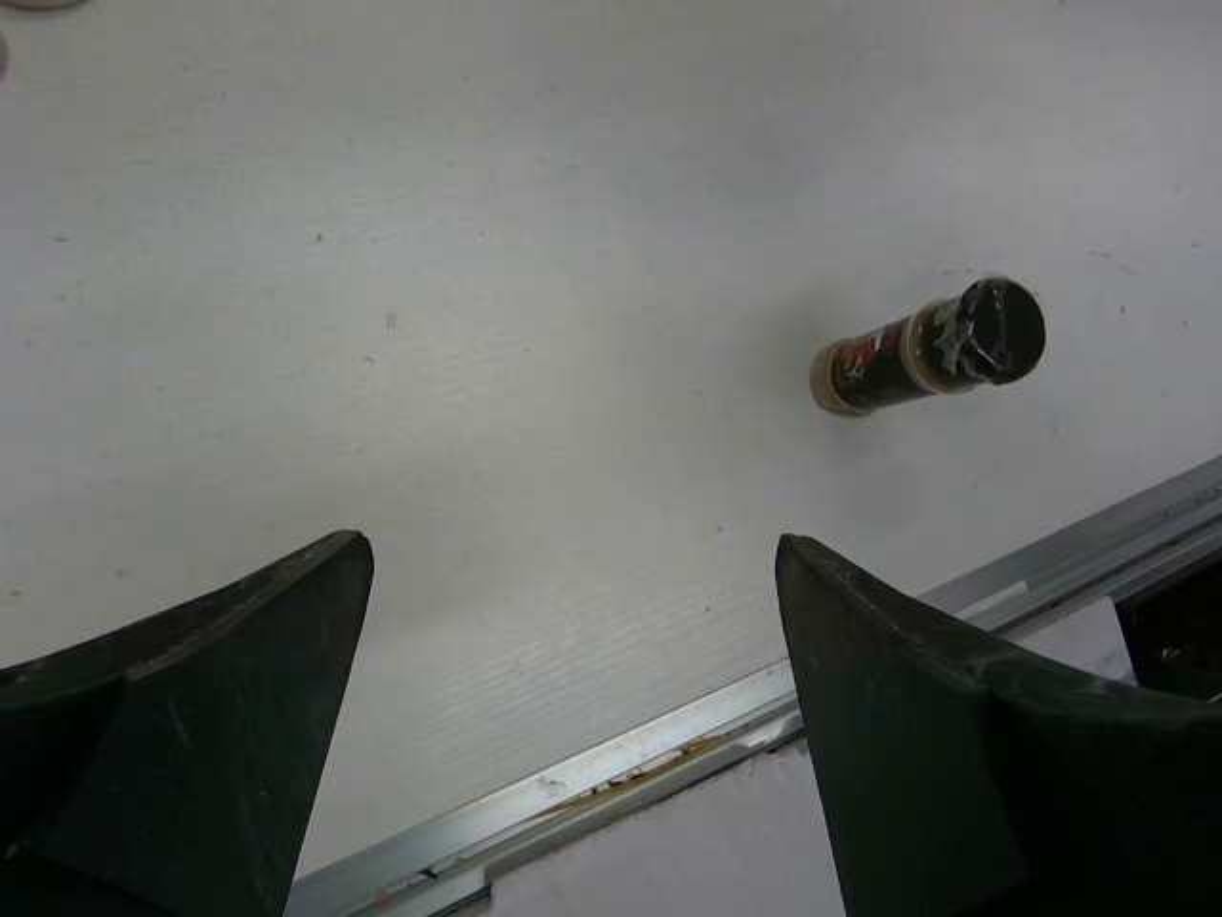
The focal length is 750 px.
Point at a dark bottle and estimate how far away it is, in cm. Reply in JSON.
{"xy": [974, 339], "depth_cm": 27.8}
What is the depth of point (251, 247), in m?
0.306
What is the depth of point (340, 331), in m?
0.313
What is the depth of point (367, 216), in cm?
32.1
